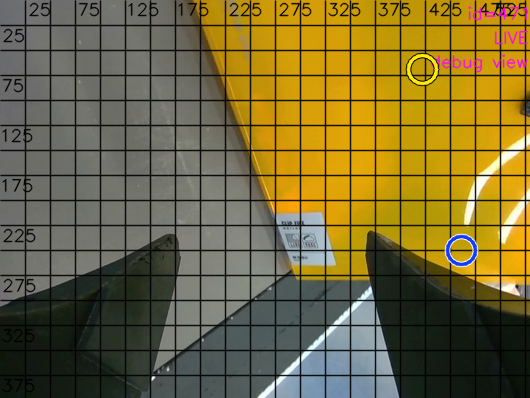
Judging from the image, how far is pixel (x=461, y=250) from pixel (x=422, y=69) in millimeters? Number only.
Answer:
159
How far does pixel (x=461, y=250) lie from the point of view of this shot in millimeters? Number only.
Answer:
283
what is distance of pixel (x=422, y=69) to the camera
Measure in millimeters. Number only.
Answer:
227
